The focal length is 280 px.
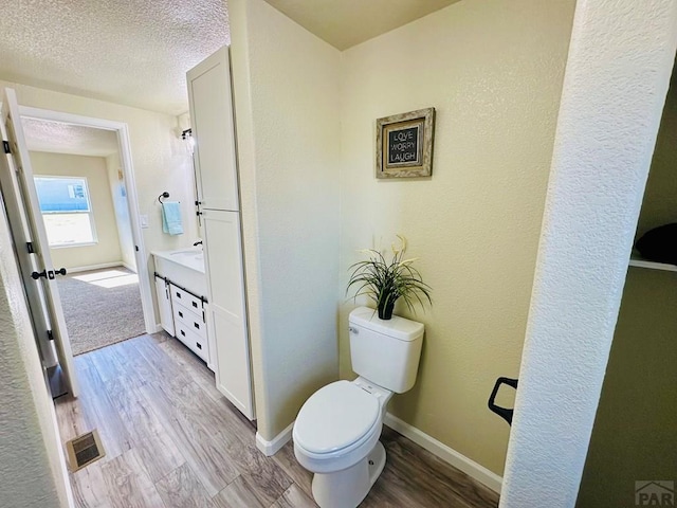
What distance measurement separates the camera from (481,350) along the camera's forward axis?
4.44 ft

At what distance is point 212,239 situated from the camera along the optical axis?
1.71m

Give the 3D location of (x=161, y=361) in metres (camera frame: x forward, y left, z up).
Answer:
(2.44, 1.55, -0.94)

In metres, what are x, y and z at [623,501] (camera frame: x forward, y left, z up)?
(1.05, -1.08, -0.93)

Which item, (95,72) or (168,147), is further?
(168,147)

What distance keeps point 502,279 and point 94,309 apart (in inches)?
177

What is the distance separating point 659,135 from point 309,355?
1.78 metres

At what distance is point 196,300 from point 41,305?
119cm

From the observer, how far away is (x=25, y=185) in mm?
1786

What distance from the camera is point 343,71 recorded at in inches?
64.3

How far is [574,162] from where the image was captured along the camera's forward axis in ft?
1.74

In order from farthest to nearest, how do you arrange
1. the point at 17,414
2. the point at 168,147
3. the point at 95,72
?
the point at 168,147 > the point at 95,72 > the point at 17,414

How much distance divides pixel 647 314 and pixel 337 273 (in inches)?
54.8

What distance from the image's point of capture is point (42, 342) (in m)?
2.23

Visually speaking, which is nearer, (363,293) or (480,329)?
(480,329)

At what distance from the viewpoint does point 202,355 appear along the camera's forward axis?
237cm

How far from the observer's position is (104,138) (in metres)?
3.70

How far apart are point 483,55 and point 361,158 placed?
28.4 inches

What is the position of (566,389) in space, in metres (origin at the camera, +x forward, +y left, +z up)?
(0.59, -0.48, -0.29)

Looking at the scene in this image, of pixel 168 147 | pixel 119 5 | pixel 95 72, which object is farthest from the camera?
pixel 168 147

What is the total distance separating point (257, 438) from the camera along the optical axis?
5.32 feet

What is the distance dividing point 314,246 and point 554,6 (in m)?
1.42

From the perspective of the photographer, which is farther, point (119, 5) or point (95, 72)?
point (95, 72)
